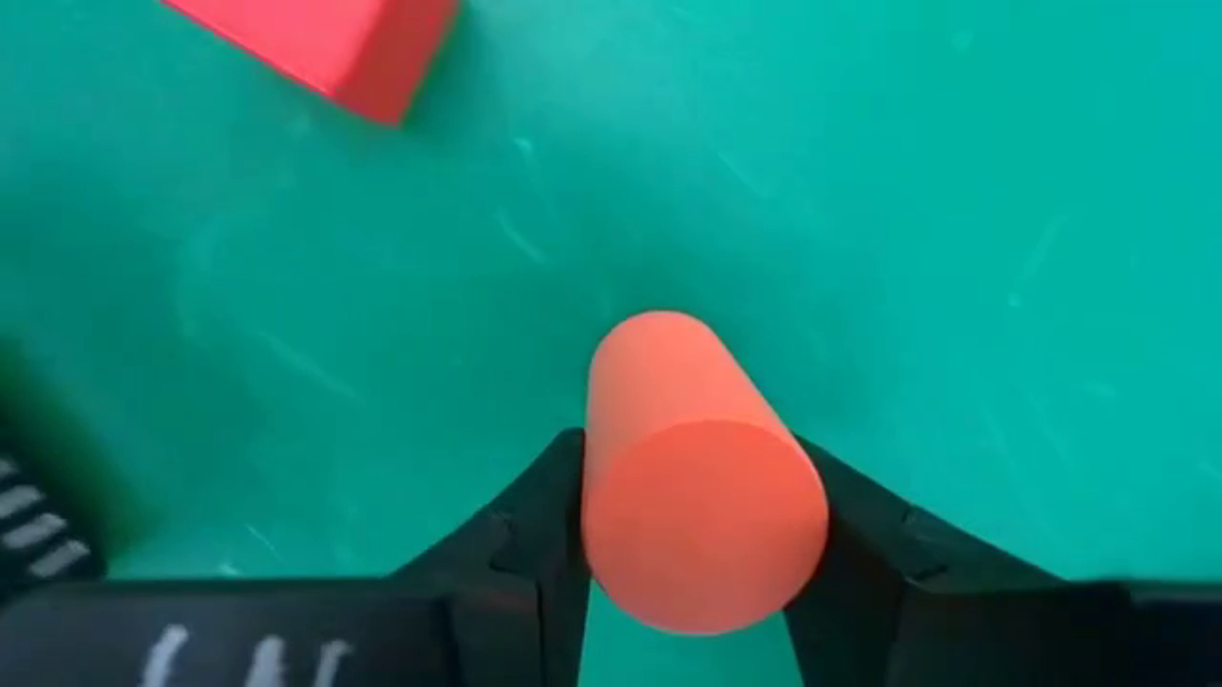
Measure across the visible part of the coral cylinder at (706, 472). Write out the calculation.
True span ≈ 2.9 cm
Endpoints: (585, 472), (818, 472)
Span in the image = 818 - 585 = 233 px
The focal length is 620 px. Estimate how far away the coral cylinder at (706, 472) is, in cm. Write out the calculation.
Distance = focal length * true span / span in the image = 620 * 2.9 / 233 = 7.7 cm
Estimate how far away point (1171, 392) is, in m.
0.132
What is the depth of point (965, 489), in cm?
13.4
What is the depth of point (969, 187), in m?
0.122
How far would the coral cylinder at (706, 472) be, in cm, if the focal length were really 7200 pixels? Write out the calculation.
Distance = focal length * true span / span in the image = 7200 * 2.9 / 233 = 89.6 cm
